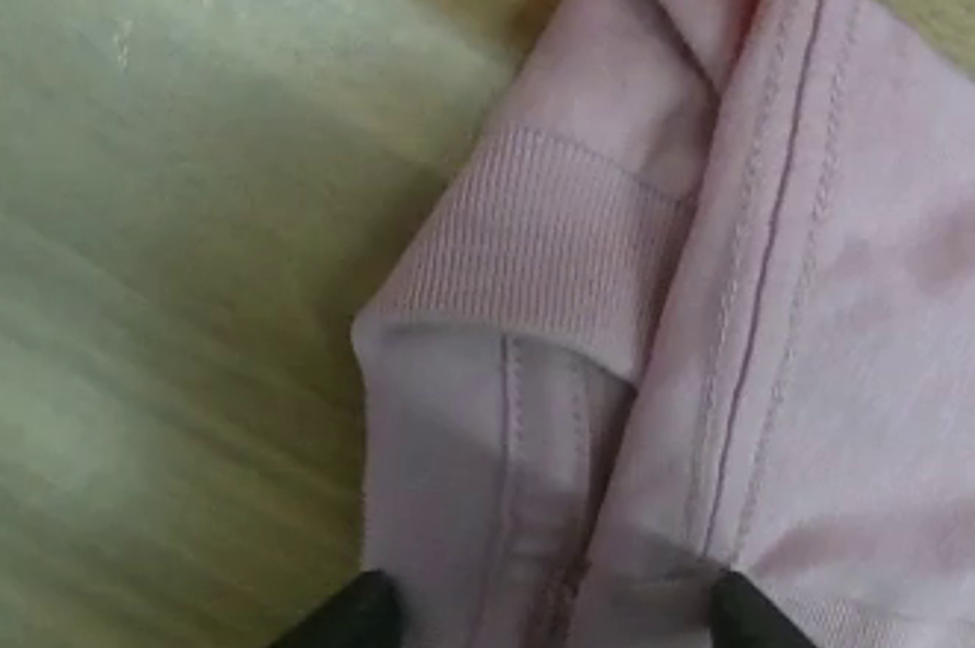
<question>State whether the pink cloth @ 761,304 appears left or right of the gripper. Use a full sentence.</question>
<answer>With the gripper as reference, the pink cloth @ 761,304 sits to the right.</answer>
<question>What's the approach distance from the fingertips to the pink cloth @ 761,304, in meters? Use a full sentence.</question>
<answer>Depth-wise, along the approach, the pink cloth @ 761,304 lies in front of the fingers by 0.021 meters.</answer>
